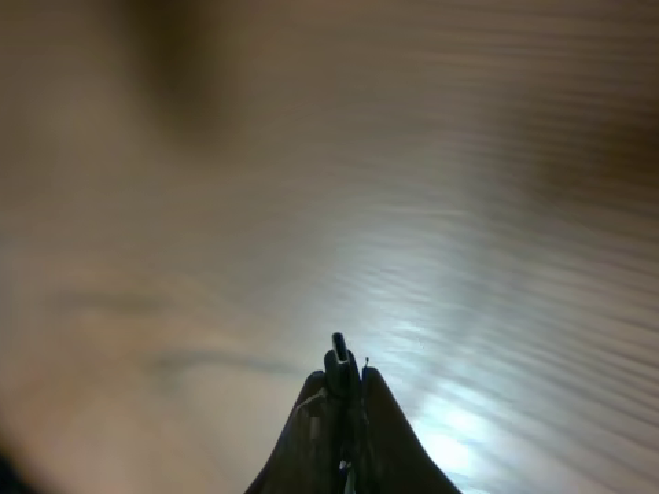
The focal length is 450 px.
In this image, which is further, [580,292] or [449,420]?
[449,420]

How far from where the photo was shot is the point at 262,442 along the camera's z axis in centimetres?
22.1

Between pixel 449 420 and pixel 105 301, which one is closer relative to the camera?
pixel 449 420

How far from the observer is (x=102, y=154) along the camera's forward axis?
24.2 centimetres

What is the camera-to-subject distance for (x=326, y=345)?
0.191 metres

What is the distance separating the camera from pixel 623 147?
12.7cm

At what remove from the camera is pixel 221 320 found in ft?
0.720

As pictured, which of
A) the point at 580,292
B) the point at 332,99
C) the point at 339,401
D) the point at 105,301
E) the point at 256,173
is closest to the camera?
the point at 339,401

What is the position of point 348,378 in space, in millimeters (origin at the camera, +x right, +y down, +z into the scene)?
(4, 26, 90)

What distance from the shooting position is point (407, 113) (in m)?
0.156

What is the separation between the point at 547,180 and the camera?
0.137 meters

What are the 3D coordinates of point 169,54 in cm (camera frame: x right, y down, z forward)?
(-7.4, -8.9, 20.5)

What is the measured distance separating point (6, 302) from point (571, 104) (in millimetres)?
375

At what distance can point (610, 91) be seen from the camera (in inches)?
4.95

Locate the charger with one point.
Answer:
(337,345)

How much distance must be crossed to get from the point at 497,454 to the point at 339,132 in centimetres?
13.3

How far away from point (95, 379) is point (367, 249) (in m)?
0.216
